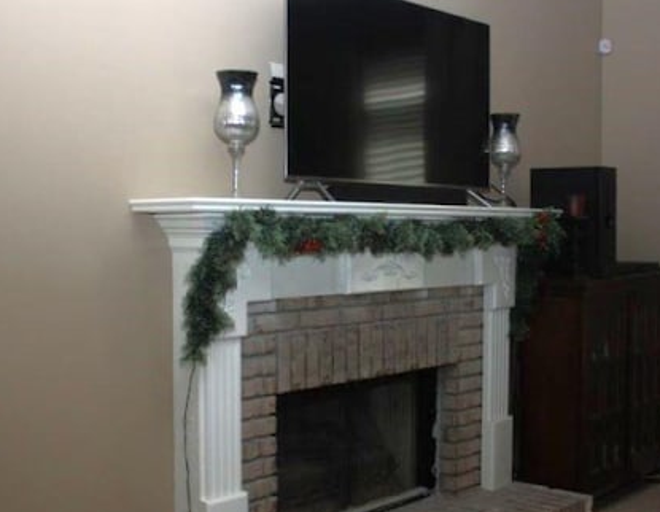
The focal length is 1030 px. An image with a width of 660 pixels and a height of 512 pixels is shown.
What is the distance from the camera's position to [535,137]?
4604 millimetres

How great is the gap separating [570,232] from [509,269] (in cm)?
34

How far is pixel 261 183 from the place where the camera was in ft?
10.9

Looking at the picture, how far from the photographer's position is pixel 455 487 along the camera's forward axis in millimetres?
3924

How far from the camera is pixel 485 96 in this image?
398 cm

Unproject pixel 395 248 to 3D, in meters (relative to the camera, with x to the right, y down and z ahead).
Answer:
(0.22, -0.02, 3.42)

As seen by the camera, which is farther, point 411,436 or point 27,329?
point 411,436

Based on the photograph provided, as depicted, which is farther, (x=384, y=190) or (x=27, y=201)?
(x=384, y=190)

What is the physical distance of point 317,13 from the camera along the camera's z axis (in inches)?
128

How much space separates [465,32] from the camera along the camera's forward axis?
3.87 m

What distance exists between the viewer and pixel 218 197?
3.02 m

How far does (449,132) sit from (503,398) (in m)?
1.10

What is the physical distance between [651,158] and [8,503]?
11.2 feet

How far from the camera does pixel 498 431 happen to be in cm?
405

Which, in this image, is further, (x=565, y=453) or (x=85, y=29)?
(x=565, y=453)

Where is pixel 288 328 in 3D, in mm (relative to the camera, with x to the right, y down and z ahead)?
(-129, 227, 3227)

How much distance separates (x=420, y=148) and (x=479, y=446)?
1215 millimetres

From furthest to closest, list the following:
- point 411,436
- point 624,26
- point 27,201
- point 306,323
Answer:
1. point 624,26
2. point 411,436
3. point 306,323
4. point 27,201

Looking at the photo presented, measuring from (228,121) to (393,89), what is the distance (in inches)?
31.2

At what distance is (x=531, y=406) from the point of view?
422cm

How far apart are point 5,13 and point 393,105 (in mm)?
1390

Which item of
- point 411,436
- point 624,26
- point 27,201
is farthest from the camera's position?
point 624,26

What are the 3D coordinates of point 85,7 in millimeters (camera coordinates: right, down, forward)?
(-661, -673, 2796)
